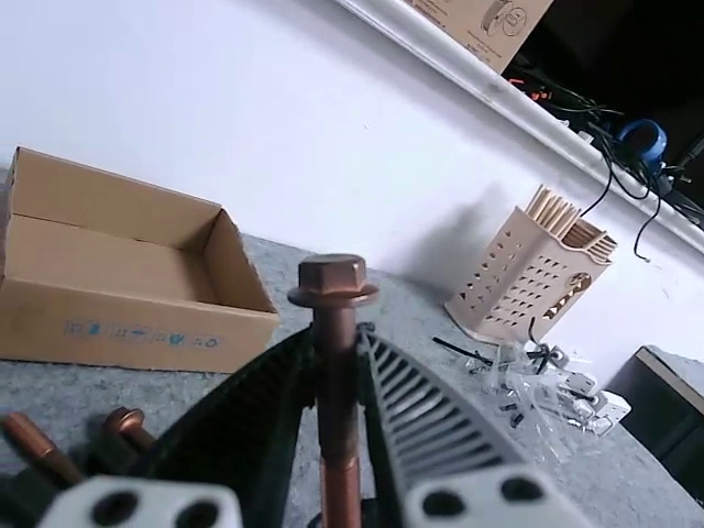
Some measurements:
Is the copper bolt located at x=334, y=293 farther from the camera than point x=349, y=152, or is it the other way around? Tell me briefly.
Point x=349, y=152, by depth.

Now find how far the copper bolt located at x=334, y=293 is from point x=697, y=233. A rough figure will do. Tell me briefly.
125 centimetres or so.

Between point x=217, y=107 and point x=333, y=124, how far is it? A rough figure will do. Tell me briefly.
Straight line: 13 centimetres.

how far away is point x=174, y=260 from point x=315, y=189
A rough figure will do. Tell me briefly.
Around 19 centimetres, point to point.

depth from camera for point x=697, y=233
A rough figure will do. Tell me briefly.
110 centimetres, roughly.

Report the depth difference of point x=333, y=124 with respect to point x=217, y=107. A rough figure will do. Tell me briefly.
Point x=333, y=124 sits 7 centimetres further back.

